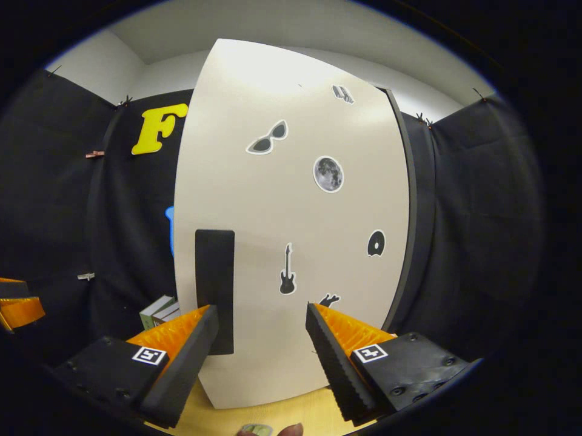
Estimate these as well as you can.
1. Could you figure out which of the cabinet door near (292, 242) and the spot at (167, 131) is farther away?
The spot at (167, 131)
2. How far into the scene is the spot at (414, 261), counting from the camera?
814 millimeters
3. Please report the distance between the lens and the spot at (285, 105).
201 millimeters
